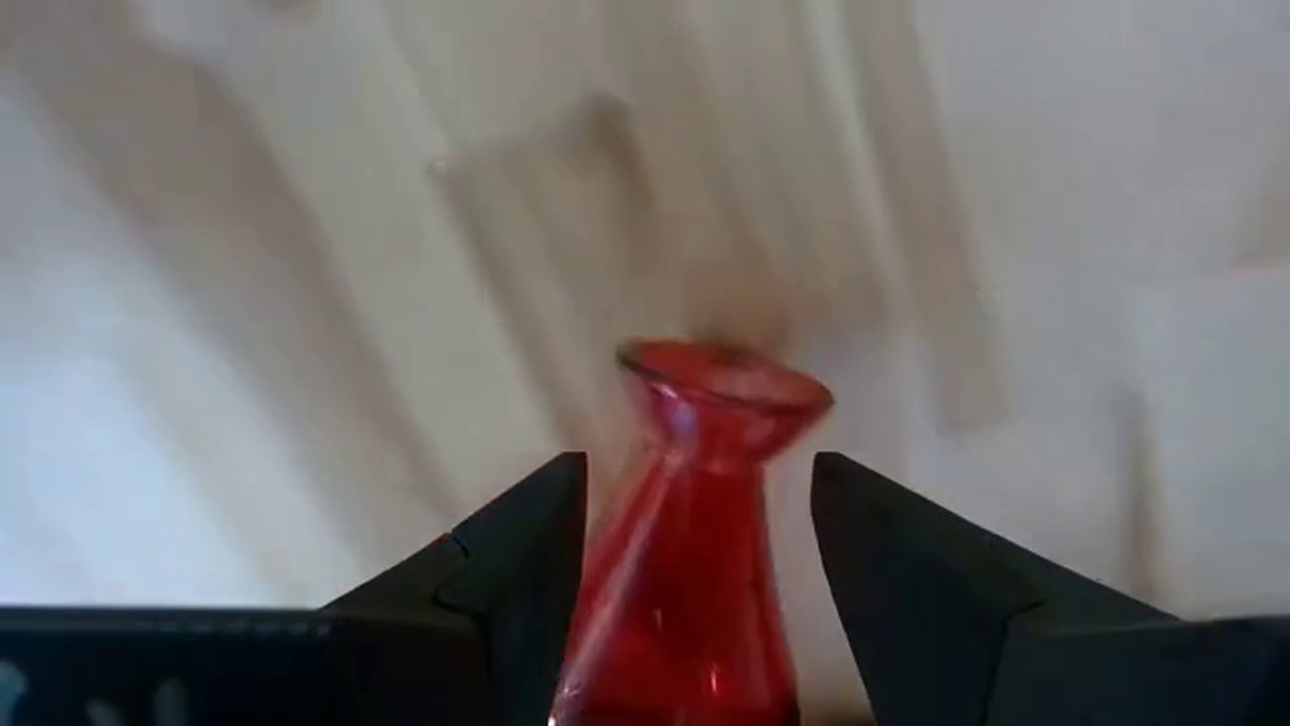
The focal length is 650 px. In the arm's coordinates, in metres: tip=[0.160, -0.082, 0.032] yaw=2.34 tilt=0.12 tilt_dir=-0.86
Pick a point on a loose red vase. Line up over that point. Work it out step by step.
Loose red vase: at (688, 575)
Spot straight below the gripper: (711, 464)
Offset right in the image ≈ -0.003 m
Offset up in the image ≈ -0.019 m
Image right, in the arm's axes = (cos(yaw), sin(yaw)) = (cos(2.34), sin(2.34)) = (-0.696, 0.718)
Image up, in the arm's axes = (-sin(yaw), cos(yaw)) = (-0.718, -0.696)
Move = offset right · image right + offset up · image up = -0.003 · (-0.696, 0.718) + (-0.019) · (-0.718, -0.696) = (0.016, 0.011) m
Target = tip + move = (0.160, -0.082) + (0.016, 0.011) = (0.176, -0.071) m
Distance to move = √(0.016² + 0.011²) = 0.019 m
Already lined up (within 0.02 m)? 0.019 < 0.02, so yes
